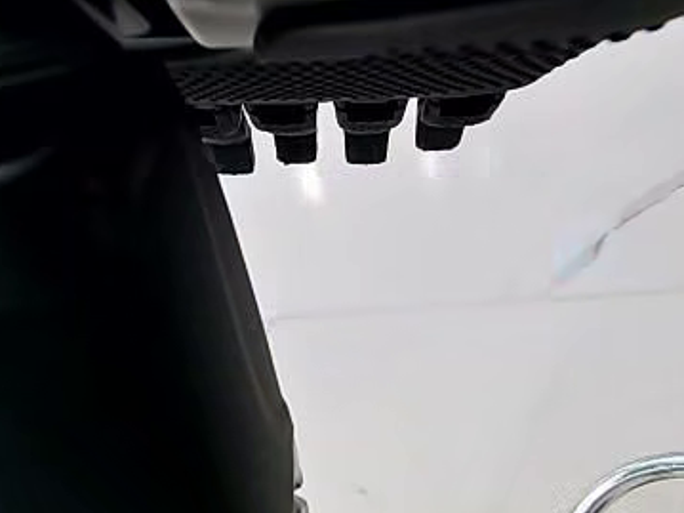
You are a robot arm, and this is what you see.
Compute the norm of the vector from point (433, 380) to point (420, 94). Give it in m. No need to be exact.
0.59

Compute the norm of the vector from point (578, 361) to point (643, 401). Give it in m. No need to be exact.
0.07

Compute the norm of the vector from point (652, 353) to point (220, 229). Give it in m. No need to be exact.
0.57

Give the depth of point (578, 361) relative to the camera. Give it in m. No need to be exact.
0.57

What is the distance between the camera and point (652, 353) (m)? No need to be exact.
0.54

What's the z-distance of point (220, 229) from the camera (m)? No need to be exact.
0.06

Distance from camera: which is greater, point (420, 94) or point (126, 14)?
point (420, 94)

